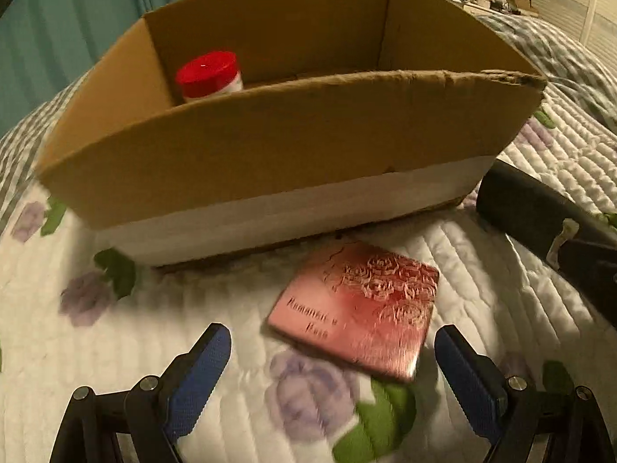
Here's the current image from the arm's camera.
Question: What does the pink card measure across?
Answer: 69 mm

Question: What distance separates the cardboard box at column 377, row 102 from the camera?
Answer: 72 mm

